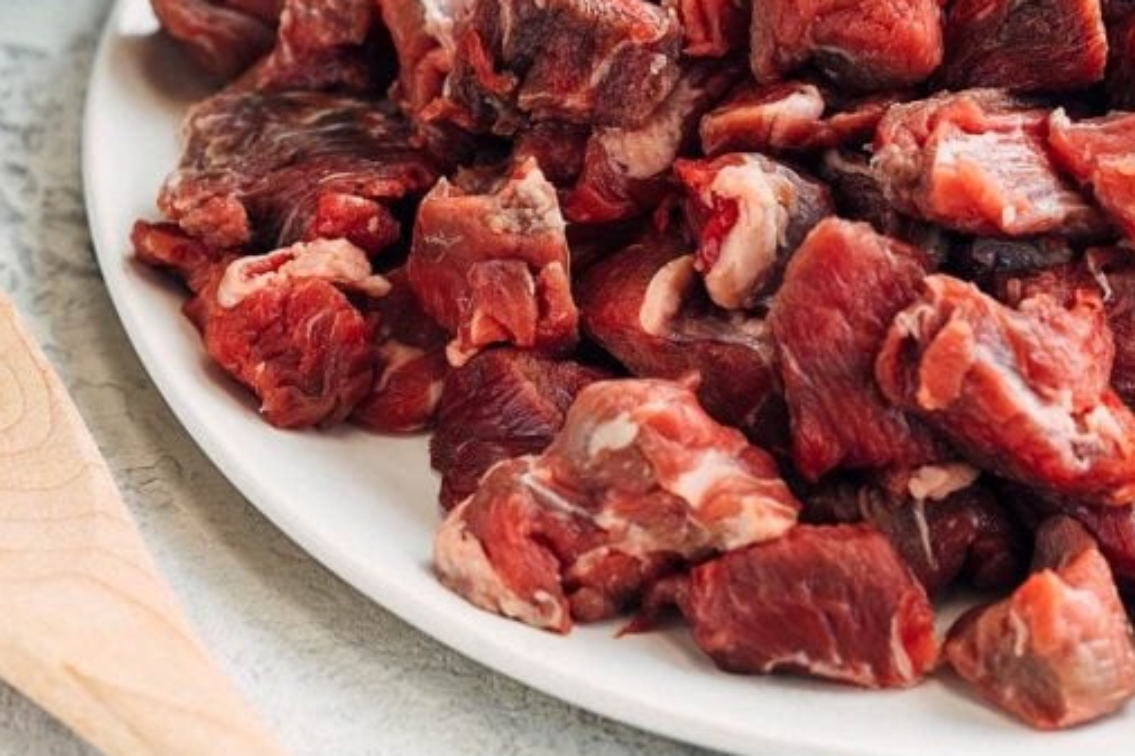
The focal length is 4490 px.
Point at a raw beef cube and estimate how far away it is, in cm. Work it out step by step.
Position in the image: (611, 505)
Endpoints: (440, 573), (763, 452)
Size in pixels = √((763 − 440)² + (573 − 452)²) = 345 px
Real size ≈ 5.0 cm
Depth = focal length × real size ÷ size in pixels = 4490 × 5.0 ÷ 345 = 65.1 cm
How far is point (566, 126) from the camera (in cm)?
69.6
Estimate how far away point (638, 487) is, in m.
0.647
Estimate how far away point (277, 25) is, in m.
0.753
